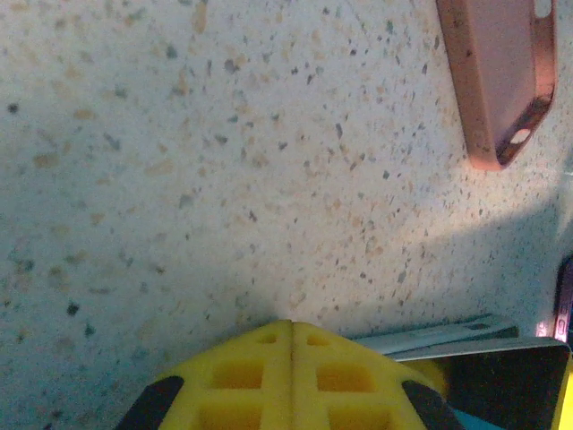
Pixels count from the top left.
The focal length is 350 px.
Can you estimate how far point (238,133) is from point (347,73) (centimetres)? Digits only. 4.0
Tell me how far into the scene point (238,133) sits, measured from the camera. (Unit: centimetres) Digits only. 7.9
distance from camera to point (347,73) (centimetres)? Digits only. 9.8
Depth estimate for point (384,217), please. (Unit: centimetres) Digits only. 11.6
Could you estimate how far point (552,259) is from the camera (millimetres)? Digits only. 237
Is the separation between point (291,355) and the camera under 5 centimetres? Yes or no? no
